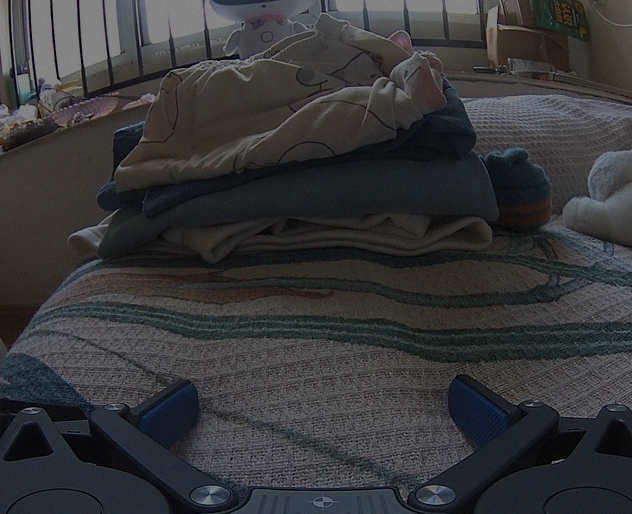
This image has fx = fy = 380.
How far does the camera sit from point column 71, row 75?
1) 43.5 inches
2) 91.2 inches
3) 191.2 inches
1)

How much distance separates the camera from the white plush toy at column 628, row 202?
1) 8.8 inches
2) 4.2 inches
1)

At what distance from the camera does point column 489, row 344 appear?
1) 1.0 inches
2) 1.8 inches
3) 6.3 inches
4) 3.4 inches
3)

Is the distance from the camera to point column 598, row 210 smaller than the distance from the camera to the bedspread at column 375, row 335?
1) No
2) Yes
1)

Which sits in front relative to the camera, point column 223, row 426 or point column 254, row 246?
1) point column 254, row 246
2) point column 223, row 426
2)

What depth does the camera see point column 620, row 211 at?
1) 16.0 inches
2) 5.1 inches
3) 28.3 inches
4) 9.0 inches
4)

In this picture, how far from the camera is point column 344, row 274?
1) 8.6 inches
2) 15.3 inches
1)

